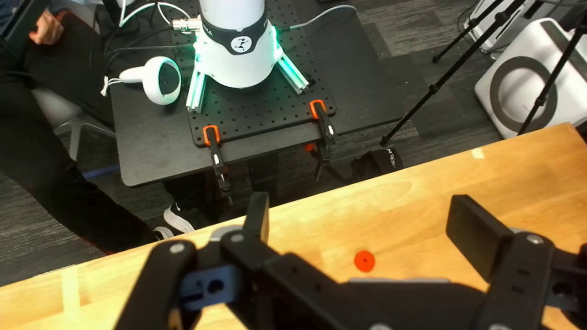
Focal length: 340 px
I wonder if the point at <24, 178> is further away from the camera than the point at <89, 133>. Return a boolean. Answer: False
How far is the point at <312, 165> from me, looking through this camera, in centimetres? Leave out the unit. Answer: 143.8
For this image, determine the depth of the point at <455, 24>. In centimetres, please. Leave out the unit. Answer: 183.9
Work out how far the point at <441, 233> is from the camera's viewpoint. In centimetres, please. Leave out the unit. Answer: 64.5
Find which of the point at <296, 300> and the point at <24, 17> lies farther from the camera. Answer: point at <24, 17>
